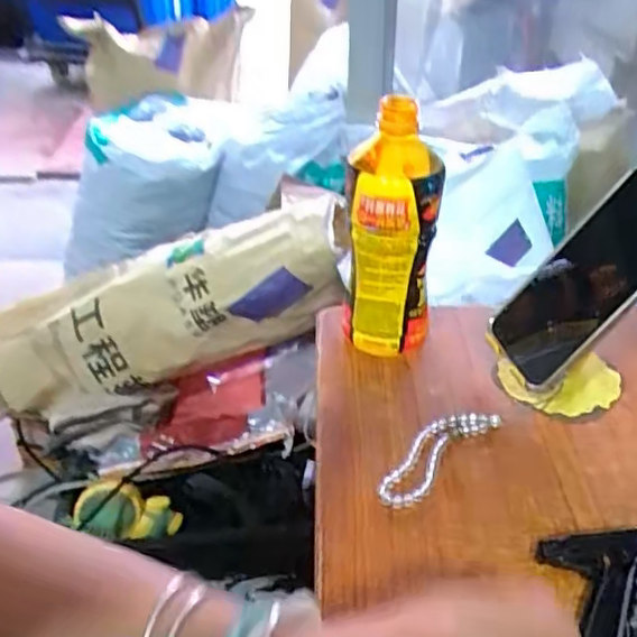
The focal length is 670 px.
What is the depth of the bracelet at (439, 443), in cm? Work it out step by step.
Endpoints: (383, 504), (480, 412)
Physical span ≈ 8.8 cm
Apparent span = √((480 − 383)² + (504 − 412)²) = 134 px
Depth = focal length × physical span / apparent span = 670 × 8.8 / 134 = 44.0 cm
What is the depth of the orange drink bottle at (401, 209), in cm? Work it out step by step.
Endpoints: (398, 94), (385, 357)
Physical span ≈ 19.7 cm
Apparent span = √((398 − 385)² + (357 − 94)²) = 263 px
Depth = focal length × physical span / apparent span = 670 × 19.7 / 263 = 50.2 cm
